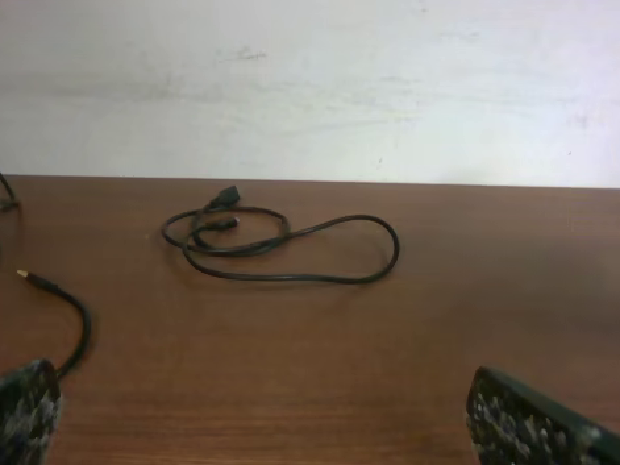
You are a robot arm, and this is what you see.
Point (x=442, y=44) and the white wall at (x=310, y=75) sit about 17.0 cm from each other.
Point (x=408, y=63) and point (x=449, y=253) sit about 25.3 cm from each other.
Point (x=296, y=40) and point (x=344, y=357) sit about 39.7 cm from each other.
Point (x=303, y=128) and point (x=53, y=337) sit about 40.3 cm from each other.
With point (x=344, y=357) set to zero depth, point (x=442, y=44) sits at 21.5 cm.
